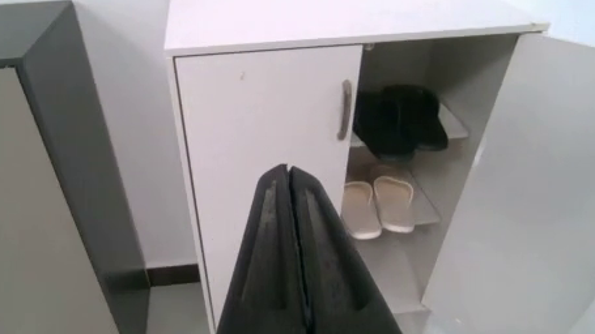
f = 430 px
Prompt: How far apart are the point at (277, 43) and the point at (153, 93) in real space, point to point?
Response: 43.6cm

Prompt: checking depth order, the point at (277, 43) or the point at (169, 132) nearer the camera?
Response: the point at (277, 43)

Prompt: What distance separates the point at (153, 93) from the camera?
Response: 95.7cm

